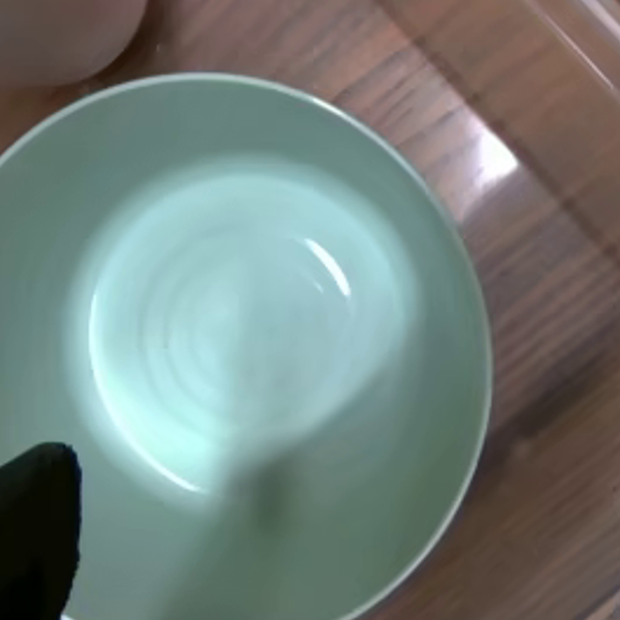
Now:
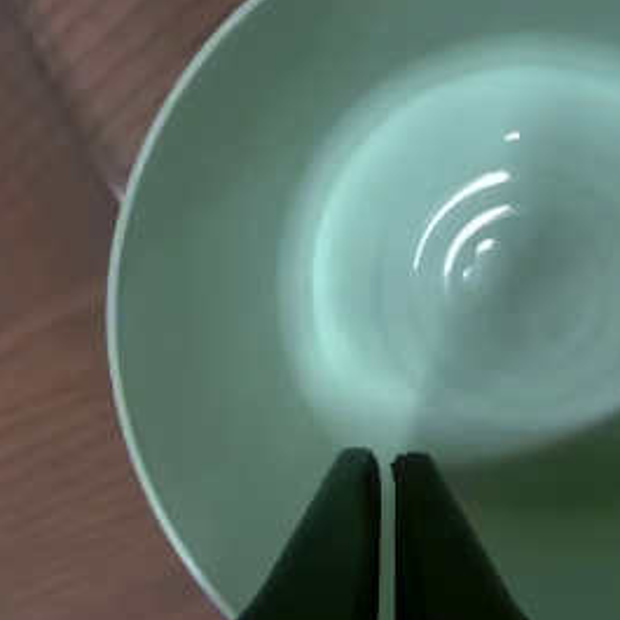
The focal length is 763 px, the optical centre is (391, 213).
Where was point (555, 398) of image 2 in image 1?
[292, 411]
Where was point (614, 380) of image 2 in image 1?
[329, 387]
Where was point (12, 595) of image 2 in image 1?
out of view
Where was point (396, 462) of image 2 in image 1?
on the gripper
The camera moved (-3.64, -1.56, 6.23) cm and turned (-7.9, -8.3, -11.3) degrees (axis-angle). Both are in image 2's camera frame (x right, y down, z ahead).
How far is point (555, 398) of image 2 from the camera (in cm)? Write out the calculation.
Match in image 1: (292, 411)
Lens distortion: small
Corrected for the turn = (292, 411) rotated by (7.9, 8.3, 11.3) degrees = (378, 289)
Disparity in x = 378 - 555 = -177 px
Pixels from centre = 378 - 391 = -13 px
Depth = (focal length * move right - pixels from centre * move ahead) / disparity = (763 * (-3.64) - (-13) * 6.23) / (-177) = (-2777.32 - (-80.99)) / (-177) = -2696.33 / (-177) = 15.2 cm
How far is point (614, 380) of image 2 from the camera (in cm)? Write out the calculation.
Match in image 1: (329, 387)
Lens distortion: small
Corrected for the turn = (329, 387) rotated by (7.9, 8.3, 11.3) degrees = (417, 275)
Disparity in x = 417 - 614 = -197 px
Pixels from centre = 417 - 391 = 26 px
Depth = (focal length * move right - pixels from centre * move ahead) / disparity = (763 * (-3.64) - 26 * 6.23) / (-197) = (-2777.32 - 161.98) / (-197) = -2939.3 / (-197) = 14.9 cm
